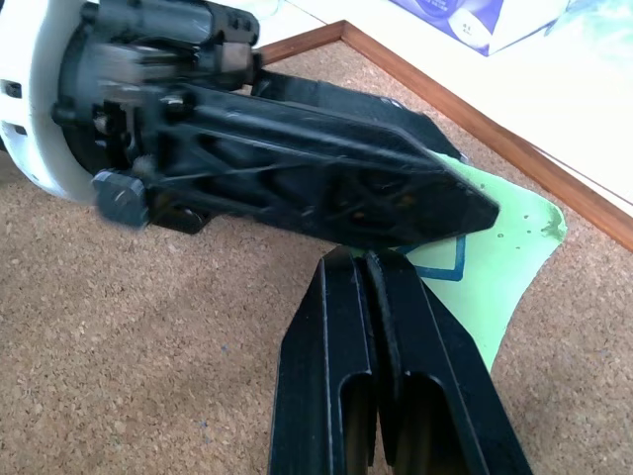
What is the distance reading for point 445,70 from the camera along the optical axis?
0.28 meters

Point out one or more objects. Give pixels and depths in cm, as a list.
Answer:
- small square light-green sticky note (494, 261): 10.0 cm

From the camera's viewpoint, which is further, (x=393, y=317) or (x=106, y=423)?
(x=106, y=423)

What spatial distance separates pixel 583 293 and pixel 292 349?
0.15m

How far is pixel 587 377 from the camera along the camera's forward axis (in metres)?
0.14

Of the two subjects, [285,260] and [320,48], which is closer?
[285,260]

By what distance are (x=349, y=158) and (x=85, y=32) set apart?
0.07m

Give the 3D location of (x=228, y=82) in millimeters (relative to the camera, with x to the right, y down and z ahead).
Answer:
(-21, -39, 98)

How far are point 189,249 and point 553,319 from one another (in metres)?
0.15

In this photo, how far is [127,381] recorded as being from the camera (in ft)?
0.45

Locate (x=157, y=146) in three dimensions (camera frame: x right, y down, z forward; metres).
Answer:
(-0.037, -0.022, 0.094)

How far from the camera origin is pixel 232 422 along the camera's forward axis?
13.1 centimetres

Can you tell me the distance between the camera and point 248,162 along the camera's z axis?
8.8 centimetres

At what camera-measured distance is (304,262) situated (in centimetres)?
16.8

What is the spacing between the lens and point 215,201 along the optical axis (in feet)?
0.31

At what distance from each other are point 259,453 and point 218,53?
0.12 m

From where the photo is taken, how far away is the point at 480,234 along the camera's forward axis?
10.0 centimetres

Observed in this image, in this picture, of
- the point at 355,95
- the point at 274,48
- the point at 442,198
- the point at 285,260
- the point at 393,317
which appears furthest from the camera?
the point at 274,48
